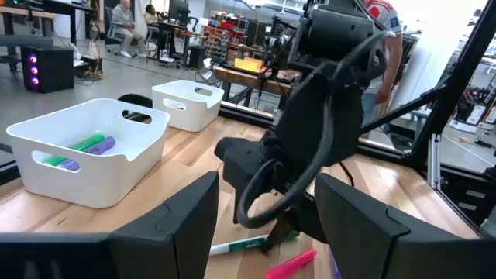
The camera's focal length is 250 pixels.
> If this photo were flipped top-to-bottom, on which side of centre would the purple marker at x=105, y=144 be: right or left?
left
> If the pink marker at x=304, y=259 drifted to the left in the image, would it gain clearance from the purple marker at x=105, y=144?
no
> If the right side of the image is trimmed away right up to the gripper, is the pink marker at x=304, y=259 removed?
yes
